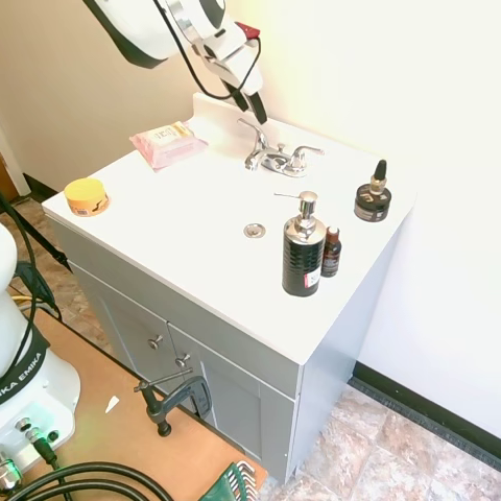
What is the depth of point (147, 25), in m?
0.617
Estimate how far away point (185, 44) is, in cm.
65.5
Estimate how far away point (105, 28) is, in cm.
60.1
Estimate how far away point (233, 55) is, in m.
0.717
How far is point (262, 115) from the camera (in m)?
0.844
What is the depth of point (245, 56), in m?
0.720
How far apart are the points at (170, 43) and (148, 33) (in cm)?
3.4
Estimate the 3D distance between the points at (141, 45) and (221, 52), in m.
0.134
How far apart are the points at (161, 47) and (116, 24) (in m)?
0.069
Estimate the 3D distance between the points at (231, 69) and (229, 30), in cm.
6.4
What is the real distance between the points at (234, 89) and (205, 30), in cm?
24.0
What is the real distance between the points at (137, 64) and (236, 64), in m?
0.165
